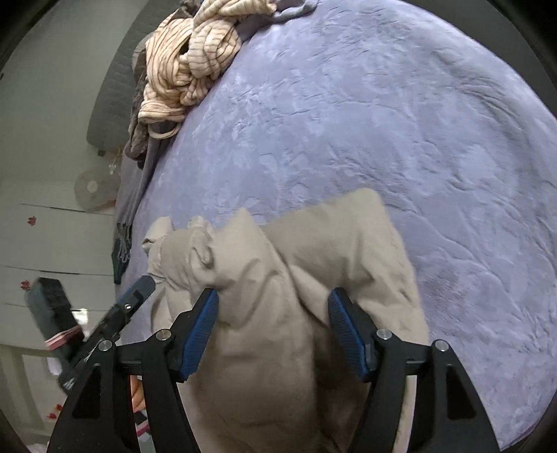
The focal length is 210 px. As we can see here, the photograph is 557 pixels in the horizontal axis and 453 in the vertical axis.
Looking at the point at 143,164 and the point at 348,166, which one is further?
the point at 143,164

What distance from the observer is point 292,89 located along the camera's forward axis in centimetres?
24.2

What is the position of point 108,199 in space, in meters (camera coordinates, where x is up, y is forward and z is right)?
(0.431, 1.864, -1.855)

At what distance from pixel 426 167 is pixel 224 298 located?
0.592 ft

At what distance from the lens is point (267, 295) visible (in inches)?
4.83

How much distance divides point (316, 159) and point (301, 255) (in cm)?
13.0

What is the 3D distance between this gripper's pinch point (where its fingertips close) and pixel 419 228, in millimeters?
122

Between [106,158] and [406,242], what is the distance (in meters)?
2.462

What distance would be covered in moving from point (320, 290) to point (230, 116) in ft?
1.162

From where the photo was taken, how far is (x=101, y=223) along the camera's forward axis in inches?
73.23

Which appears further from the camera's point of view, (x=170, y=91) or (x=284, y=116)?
(x=170, y=91)

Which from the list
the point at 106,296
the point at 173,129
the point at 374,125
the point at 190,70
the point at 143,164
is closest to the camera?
the point at 374,125

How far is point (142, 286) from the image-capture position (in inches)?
6.85

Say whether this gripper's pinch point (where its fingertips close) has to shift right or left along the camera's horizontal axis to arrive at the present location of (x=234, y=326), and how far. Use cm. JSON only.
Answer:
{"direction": "left", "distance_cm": 2.4}

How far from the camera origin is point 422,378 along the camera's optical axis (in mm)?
56

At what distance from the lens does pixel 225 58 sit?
368 mm

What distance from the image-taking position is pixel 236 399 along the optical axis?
113 millimetres

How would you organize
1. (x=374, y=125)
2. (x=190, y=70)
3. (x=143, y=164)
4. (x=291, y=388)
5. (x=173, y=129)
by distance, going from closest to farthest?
(x=291, y=388)
(x=374, y=125)
(x=190, y=70)
(x=173, y=129)
(x=143, y=164)

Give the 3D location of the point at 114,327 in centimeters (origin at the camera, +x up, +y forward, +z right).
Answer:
(-7.4, 13.0, -13.1)

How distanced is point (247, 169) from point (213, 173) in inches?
3.85

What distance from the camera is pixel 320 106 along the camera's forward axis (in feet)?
0.692

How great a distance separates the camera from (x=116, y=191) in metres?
1.899

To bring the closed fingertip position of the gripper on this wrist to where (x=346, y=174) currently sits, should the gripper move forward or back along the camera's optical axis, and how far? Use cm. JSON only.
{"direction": "forward", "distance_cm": 6.0}

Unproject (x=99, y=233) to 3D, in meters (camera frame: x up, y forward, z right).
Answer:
(0.041, 1.798, -1.916)

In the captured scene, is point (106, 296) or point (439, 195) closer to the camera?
point (439, 195)

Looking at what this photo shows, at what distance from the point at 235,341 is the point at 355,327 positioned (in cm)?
7.5

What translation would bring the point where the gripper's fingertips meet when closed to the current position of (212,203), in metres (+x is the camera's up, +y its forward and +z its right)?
(0.095, 0.220, -0.103)
